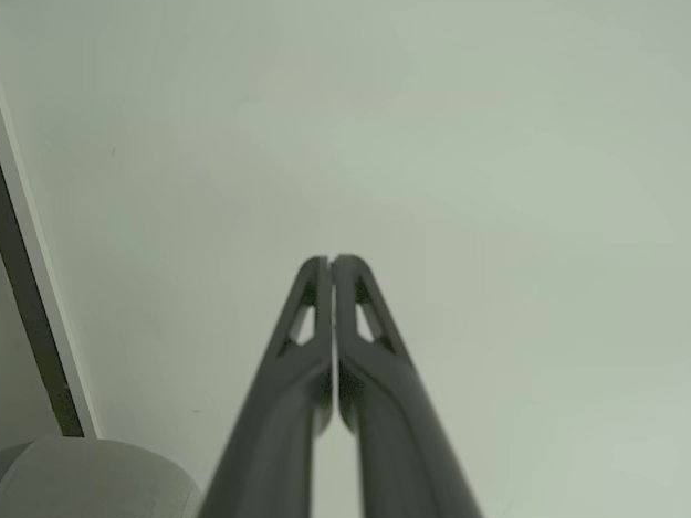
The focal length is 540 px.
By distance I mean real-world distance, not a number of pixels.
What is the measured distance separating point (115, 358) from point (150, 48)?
1.684 feet

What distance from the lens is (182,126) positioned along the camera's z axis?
0.667 meters

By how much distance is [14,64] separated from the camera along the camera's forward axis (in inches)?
24.54

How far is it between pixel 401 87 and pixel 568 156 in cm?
23.5

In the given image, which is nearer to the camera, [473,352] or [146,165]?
[146,165]

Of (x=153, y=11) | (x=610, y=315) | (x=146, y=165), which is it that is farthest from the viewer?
(x=610, y=315)

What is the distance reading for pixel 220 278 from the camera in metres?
0.791

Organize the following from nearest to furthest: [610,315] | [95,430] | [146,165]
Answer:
[146,165] < [610,315] < [95,430]

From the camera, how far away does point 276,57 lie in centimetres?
62.4

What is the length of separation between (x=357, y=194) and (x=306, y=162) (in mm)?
81

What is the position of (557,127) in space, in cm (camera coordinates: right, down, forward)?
(26.4, -16.4, 67.1)

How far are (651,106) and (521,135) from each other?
0.516 feet

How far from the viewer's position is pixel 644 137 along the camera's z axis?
0.677 meters

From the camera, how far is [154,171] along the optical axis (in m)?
0.700

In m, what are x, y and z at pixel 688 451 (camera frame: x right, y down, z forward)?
(0.603, 0.339, 0.973)

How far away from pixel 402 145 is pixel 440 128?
5.1 cm

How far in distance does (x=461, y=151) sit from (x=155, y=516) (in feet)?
1.911

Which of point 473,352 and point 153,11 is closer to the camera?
point 153,11

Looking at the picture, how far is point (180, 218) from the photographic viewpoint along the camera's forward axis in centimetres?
73.7

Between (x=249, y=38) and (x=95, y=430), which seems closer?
(x=249, y=38)

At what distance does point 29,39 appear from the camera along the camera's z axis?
0.607 meters

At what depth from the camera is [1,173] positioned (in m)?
0.692

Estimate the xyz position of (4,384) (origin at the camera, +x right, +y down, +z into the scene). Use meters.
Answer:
(-0.512, 0.191, 0.787)
